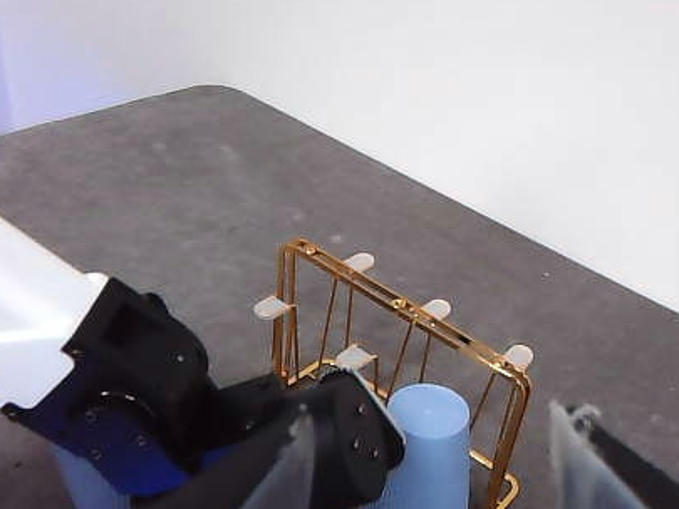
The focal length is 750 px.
Relative to the gripper, the cup at (x=423, y=476) is on the left.
The axial distance from the jaws to the cup at (x=423, y=476) is 0.31m.
The vertical component of the cup at (x=423, y=476)'s offset from the gripper axis, in the wrist image, is 0.22m down.
